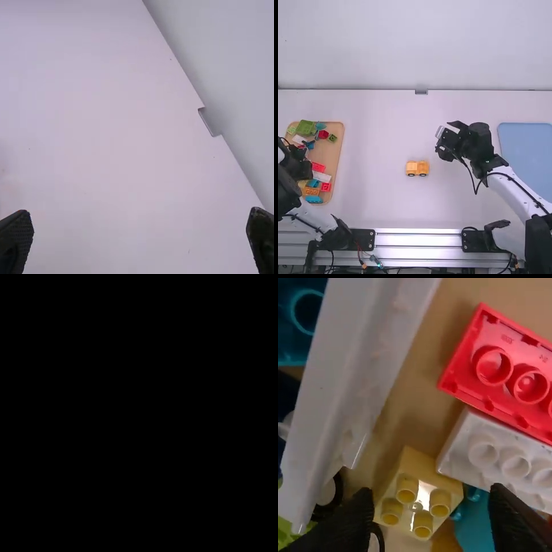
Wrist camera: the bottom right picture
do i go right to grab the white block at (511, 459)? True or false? True.
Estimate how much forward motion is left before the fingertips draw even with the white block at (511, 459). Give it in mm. Roughly 7 millimeters.
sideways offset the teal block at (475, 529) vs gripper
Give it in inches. Right by 0.8 inches.
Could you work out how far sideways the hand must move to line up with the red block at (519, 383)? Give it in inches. Right by 1.3 inches.
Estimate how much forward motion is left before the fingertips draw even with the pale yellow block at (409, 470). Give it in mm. Roughly 7 millimeters.
